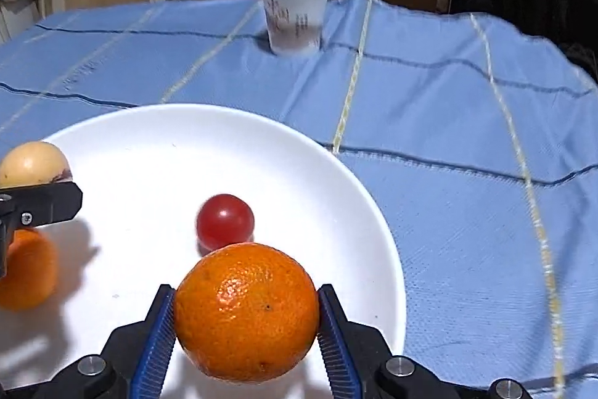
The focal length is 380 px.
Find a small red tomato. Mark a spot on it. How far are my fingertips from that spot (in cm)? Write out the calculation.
Where the fingertips would meet: pixel (250, 303), depth ≈ 12.9 cm
Small red tomato: pixel (225, 219), depth ≈ 18.6 cm
Ahead = object depth - fingertip depth = 18.6 - 12.9 = 5.7 cm
Right of the fingertips ≈ -1.2 cm
Down from the fingertips ≈ -2.6 cm
Total distance = √(ahead² + right² + down²) = √(5.7² + (-1.2)² + (-2.6)²) = 6.4 cm
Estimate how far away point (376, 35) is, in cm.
40.2
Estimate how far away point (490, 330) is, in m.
0.163
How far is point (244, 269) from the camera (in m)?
0.109
